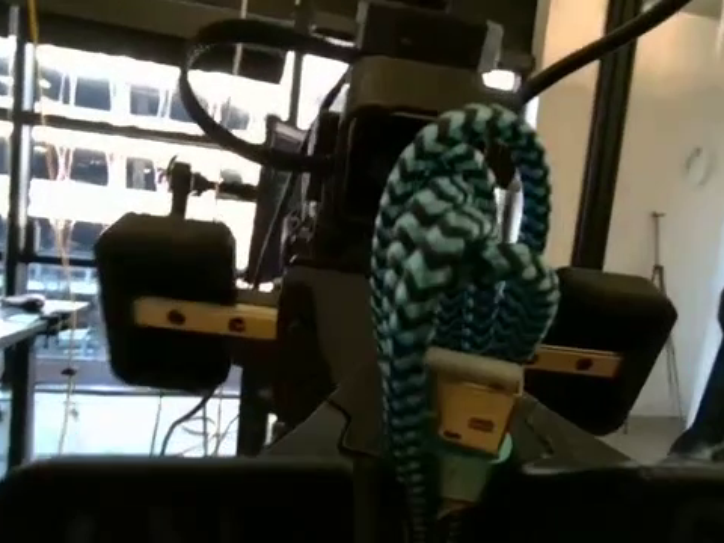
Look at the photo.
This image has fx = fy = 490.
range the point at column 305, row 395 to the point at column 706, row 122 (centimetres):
361
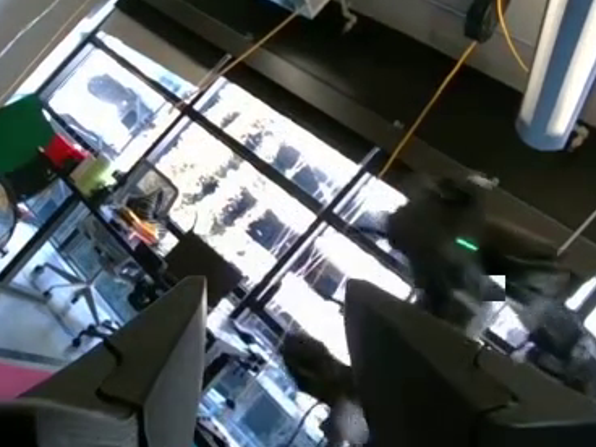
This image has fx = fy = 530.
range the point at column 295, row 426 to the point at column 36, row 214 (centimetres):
211
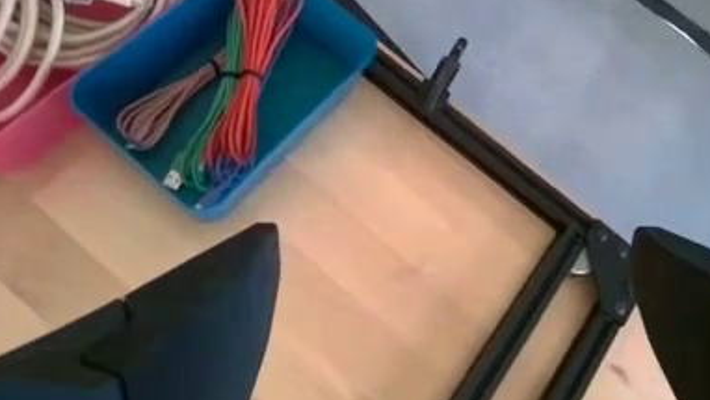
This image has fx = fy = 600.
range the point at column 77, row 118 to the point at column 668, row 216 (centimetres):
142
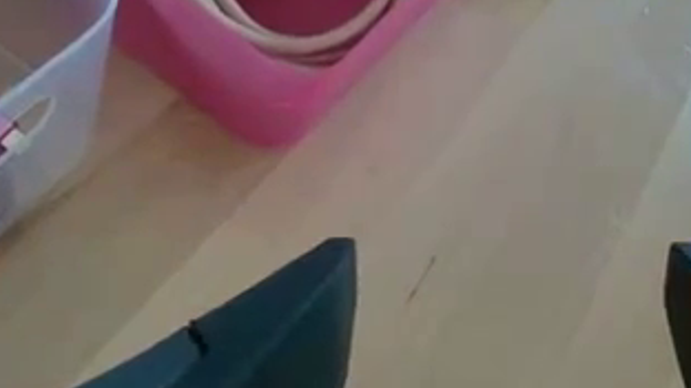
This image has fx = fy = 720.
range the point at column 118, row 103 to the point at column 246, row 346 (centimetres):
24
